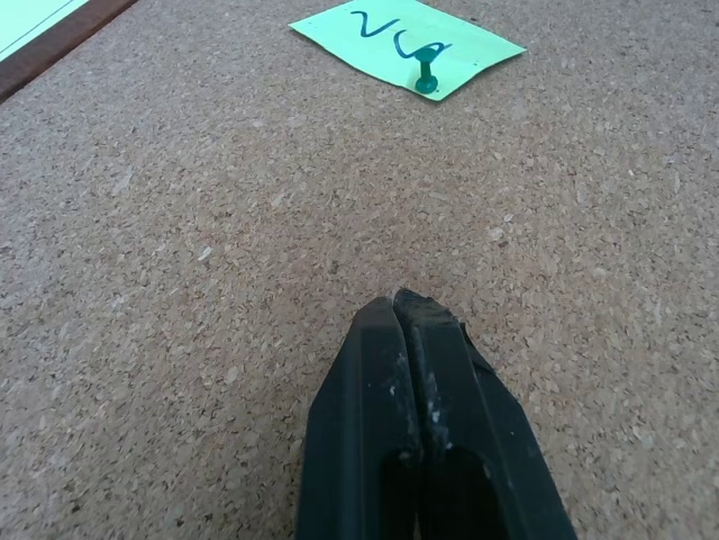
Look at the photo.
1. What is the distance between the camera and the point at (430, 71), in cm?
Depth: 15.3 centimeters.
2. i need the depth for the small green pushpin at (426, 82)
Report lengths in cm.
The small green pushpin at (426, 82) sits about 15.3 centimeters away.
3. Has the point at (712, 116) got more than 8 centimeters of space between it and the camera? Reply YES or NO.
YES.
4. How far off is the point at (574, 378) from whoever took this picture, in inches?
Depth: 3.8 inches.
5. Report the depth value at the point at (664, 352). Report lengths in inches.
About 3.9 inches from the camera.
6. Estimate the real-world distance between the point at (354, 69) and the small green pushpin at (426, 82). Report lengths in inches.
Roughly 1.2 inches in a straight line.
